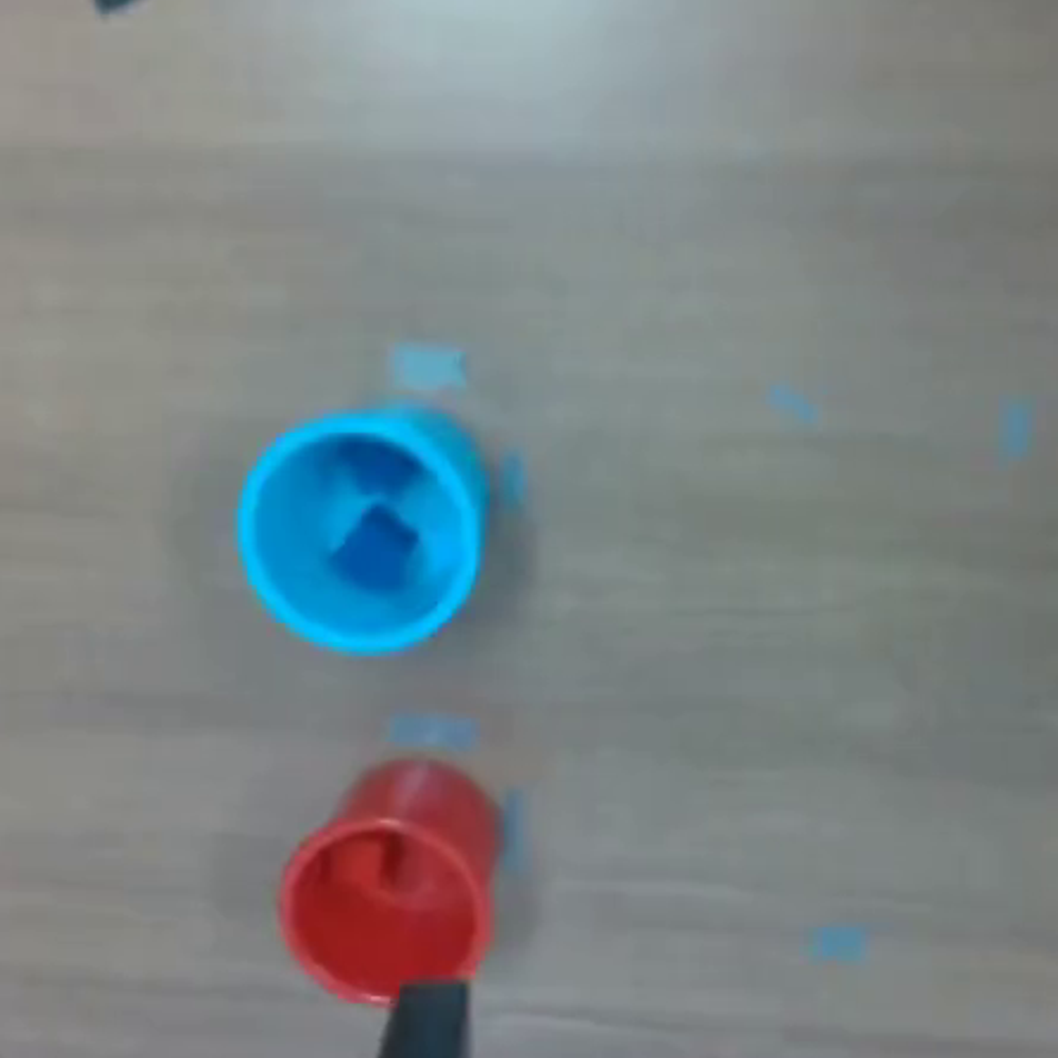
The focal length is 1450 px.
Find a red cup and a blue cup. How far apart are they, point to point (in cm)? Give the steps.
Red cup: pixel (386, 888), depth: about 71.1 cm
Blue cup: pixel (364, 502), depth: about 64.9 cm
Offset across the image: about 18.8 cm
Depth offset = 71.1 - 64.9 = 6.2 cm
Total distance = sqrt(offset across the image^2 + depth offset^2) = sqrt(18.8^2 + 6.2^2) = 19.8 cm
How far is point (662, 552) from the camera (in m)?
0.65
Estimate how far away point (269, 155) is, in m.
0.61
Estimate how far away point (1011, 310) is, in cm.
59.8
